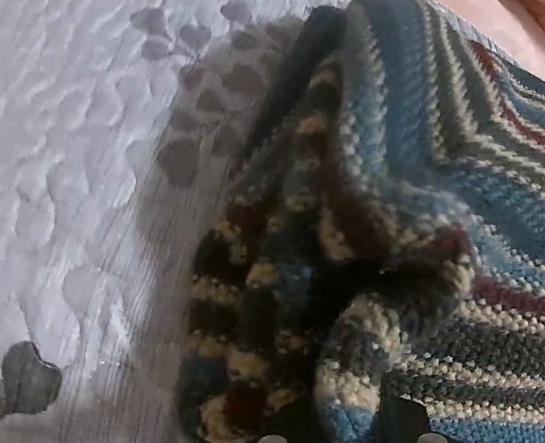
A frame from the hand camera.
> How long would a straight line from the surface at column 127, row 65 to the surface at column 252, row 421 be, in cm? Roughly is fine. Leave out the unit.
18
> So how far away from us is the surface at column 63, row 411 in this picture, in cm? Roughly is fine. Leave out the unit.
10
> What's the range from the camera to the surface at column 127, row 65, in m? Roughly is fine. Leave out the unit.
0.18
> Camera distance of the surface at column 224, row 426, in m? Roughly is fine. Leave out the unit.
0.10
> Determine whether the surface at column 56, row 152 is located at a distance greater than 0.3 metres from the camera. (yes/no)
no
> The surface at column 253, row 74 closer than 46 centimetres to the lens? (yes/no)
yes
